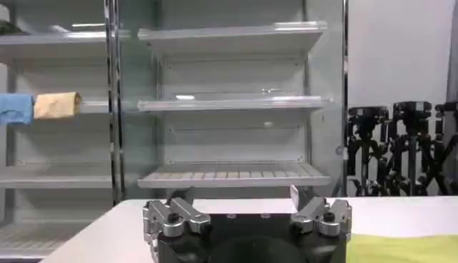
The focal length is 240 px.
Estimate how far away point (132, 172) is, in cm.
109.9
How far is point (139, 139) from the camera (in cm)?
118.9
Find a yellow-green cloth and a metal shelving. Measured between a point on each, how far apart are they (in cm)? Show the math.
Yellow-green cloth: at (369, 249), depth ≈ 39.1 cm
Metal shelving: at (283, 174), depth ≈ 118.2 cm
Gap across the image ≈ 3.7 cm
Depth gap = 118.2 - 39.1 = 79.1 cm
Straight-line distance = √(gap across the image² + depth gap²) = √(3.7² + 79.1²) = 79.2 cm
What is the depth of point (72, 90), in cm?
150.2
